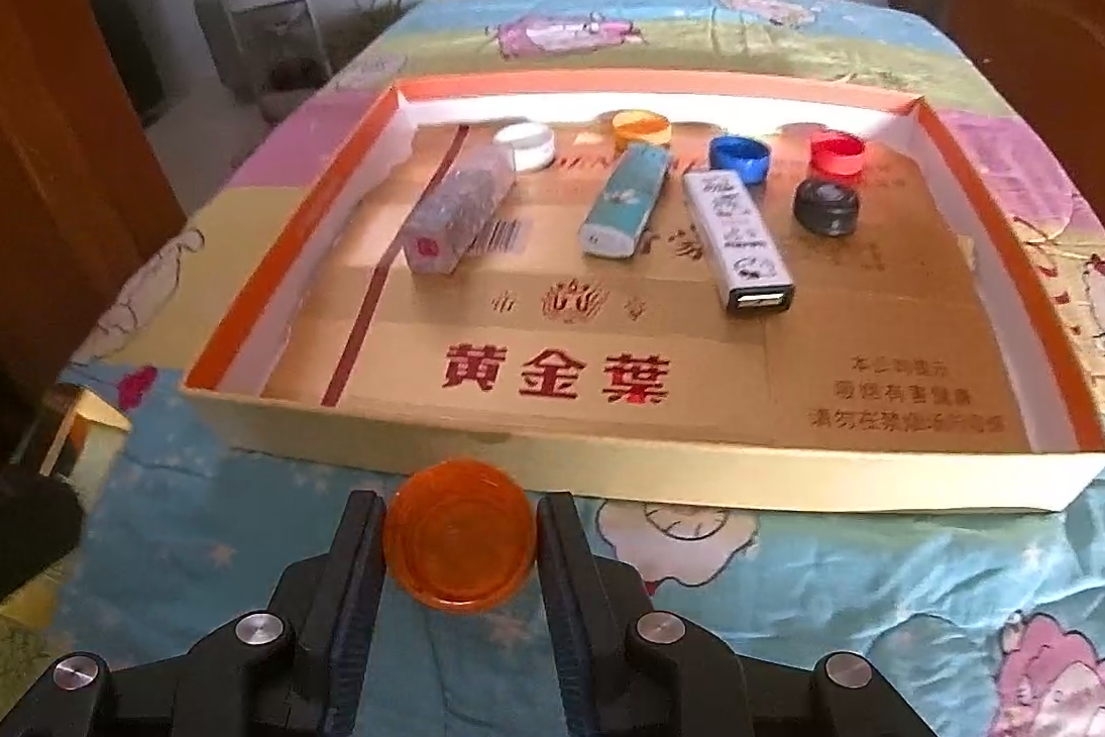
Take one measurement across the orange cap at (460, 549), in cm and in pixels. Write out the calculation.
Physical size ≈ 3.0 cm
Opposite edges: (460, 459), (460, 613)
Size in pixels = 613 - 459 = 154 px
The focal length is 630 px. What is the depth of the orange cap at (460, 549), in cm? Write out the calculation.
Depth = focal length × physical size / size in pixels = 630 × 3.0 / 154 = 12.3 cm
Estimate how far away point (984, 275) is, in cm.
19.1
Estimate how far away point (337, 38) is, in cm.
182.0
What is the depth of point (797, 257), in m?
0.219
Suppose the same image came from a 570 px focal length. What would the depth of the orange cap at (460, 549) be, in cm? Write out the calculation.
Depth = focal length × physical size / size in pixels = 570 × 3.0 / 154 = 11.1 cm
